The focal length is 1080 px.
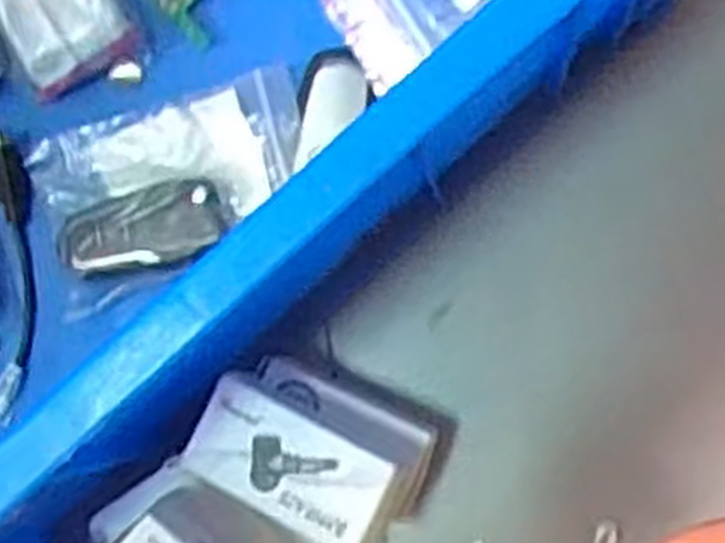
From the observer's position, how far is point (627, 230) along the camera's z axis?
0.437m

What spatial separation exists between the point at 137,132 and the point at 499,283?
16.0 cm

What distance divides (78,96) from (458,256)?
169 mm

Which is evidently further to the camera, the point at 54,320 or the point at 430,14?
the point at 54,320

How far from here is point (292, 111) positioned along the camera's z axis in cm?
42.5

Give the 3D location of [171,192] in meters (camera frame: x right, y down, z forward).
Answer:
(-0.075, -0.031, 0.423)

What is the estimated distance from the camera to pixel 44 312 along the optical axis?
44.4 cm

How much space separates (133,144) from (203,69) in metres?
0.042

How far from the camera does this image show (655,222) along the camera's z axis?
435 millimetres

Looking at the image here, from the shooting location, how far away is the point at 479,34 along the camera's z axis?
0.935 ft

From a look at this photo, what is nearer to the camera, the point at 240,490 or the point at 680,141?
the point at 240,490

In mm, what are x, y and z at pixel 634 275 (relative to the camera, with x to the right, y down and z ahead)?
(109, 1, 437)

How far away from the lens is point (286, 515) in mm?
370

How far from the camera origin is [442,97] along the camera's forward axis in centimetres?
28.1

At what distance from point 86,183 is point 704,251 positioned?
0.251m

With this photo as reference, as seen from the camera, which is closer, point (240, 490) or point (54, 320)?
point (240, 490)

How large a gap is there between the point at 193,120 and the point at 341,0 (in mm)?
85

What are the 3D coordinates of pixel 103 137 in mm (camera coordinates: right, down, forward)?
(-106, -55, 439)

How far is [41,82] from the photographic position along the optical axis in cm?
43.9

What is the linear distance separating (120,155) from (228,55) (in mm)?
60

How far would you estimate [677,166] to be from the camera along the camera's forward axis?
1.418ft
